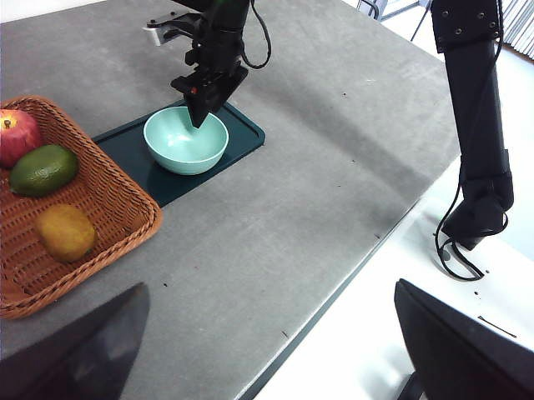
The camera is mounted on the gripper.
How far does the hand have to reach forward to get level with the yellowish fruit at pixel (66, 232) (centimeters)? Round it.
28 centimeters
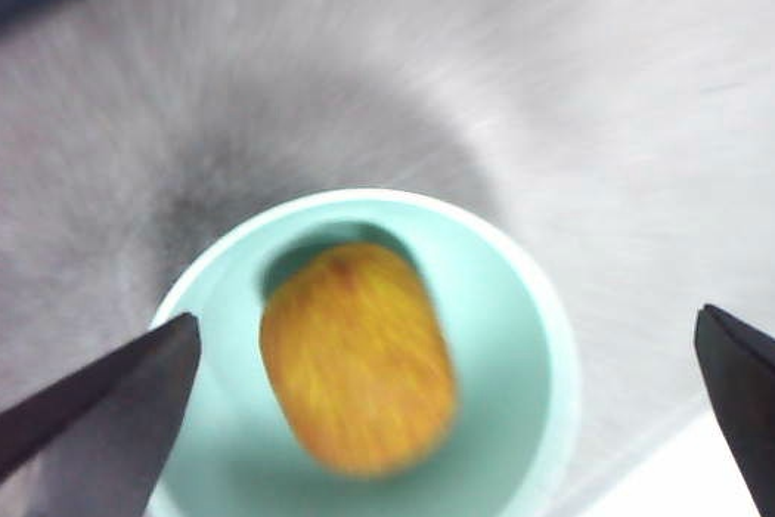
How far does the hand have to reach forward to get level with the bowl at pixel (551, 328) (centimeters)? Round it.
8 centimeters
